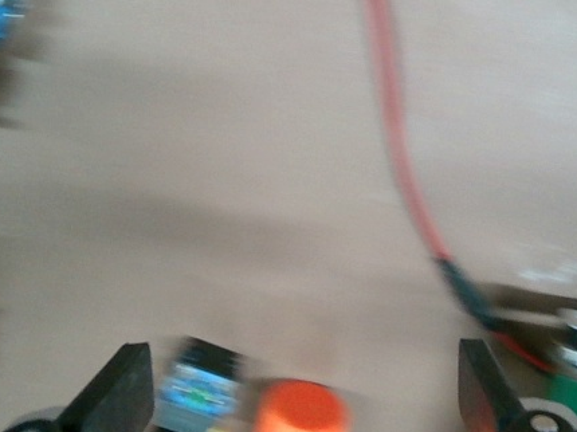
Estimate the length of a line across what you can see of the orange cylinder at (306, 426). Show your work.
Physical span ≈ 5.2 cm
Edge pixels: (255, 426), (348, 426)
Span in the image = 348 - 255 = 93 px
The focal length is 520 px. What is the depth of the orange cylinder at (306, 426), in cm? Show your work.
Depth = focal length × physical span / span in the image = 520 × 5.2 / 93 = 29.1 cm
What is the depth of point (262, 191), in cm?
28.7
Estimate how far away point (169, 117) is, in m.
0.273
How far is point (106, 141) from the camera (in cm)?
27.1
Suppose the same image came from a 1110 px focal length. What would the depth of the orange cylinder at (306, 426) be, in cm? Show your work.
Depth = focal length × physical span / span in the image = 1110 × 5.2 / 93 = 62.1 cm
